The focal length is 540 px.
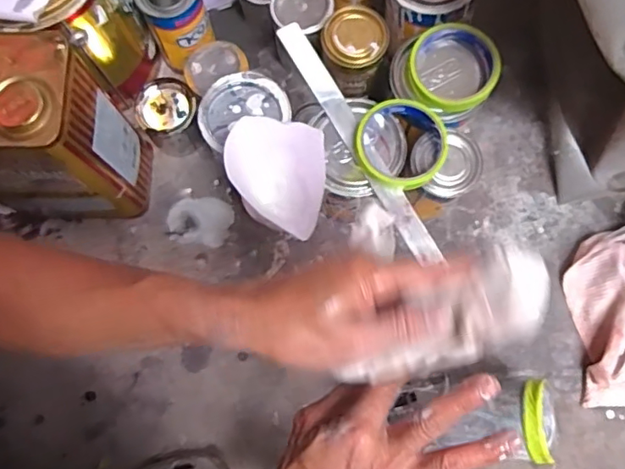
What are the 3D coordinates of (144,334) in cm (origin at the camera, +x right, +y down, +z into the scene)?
(-10.7, 6.4, 34.5)

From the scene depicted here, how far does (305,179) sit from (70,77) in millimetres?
241

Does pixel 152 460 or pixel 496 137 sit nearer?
pixel 152 460

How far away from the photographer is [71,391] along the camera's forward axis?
2.148ft

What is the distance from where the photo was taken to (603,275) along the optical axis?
65.4 centimetres

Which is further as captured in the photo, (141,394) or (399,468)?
(141,394)

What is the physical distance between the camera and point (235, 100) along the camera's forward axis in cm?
61.7

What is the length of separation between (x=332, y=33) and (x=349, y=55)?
0.107 ft

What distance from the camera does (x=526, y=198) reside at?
2.290 ft

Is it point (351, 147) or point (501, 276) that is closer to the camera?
point (501, 276)

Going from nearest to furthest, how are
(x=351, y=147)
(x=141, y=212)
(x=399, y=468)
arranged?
(x=399, y=468) → (x=351, y=147) → (x=141, y=212)

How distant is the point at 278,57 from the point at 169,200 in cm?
24.1

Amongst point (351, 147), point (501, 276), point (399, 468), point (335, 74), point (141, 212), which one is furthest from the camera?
point (141, 212)

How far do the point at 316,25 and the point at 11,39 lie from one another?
320 millimetres

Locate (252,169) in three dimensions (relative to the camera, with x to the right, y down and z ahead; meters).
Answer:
(-0.066, -0.071, 0.597)

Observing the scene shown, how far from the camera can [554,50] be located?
2.288 ft

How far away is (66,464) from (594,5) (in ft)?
2.316

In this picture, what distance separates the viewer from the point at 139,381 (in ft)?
2.142

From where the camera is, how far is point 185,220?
69.8 centimetres

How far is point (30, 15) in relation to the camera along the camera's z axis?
1.708ft

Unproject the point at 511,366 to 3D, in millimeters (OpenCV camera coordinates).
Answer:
(237, 157, 649)

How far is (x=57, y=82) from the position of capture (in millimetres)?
462

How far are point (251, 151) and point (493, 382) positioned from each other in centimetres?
35.6
